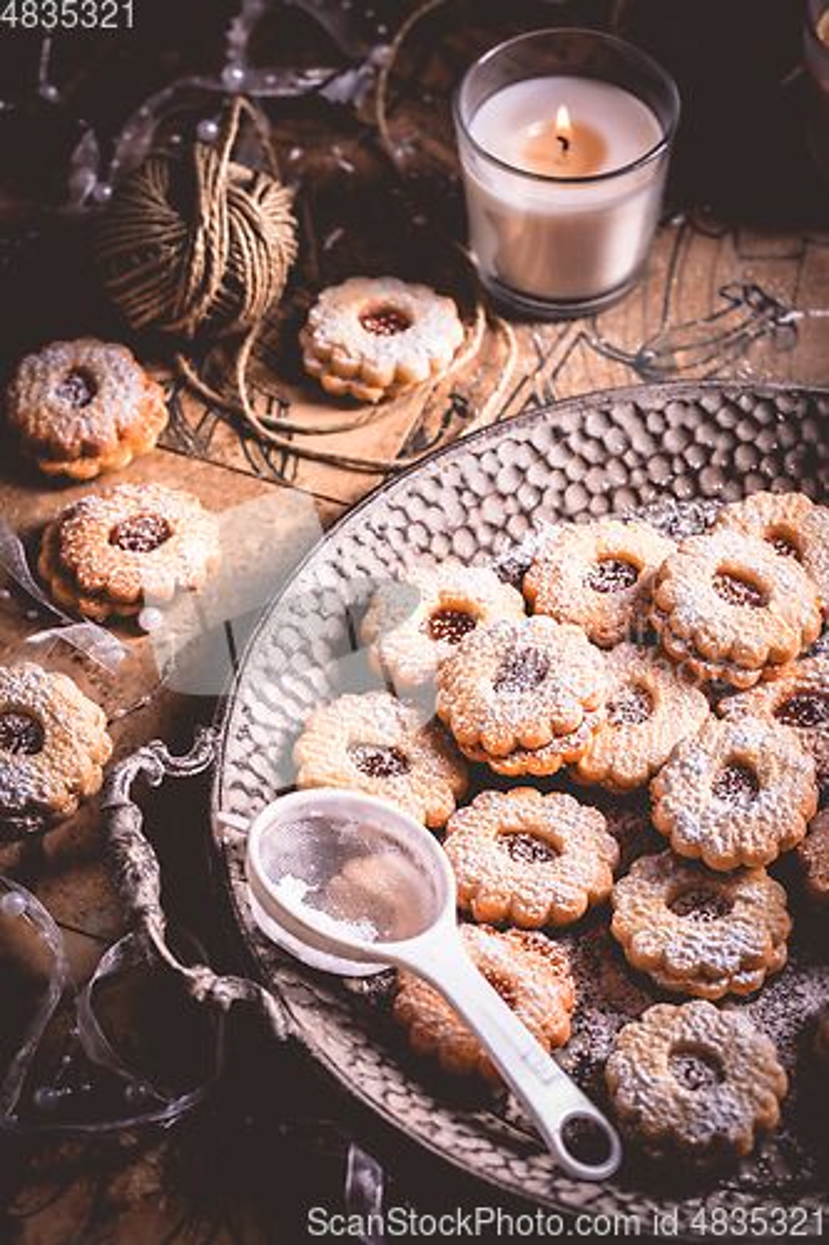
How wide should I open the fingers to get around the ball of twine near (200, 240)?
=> Roughly 6.4 cm
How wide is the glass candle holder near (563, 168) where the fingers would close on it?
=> Roughly 6.1 cm
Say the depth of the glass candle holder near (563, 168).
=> Roughly 49.8 cm
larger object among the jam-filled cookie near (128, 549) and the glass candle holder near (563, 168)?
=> The glass candle holder
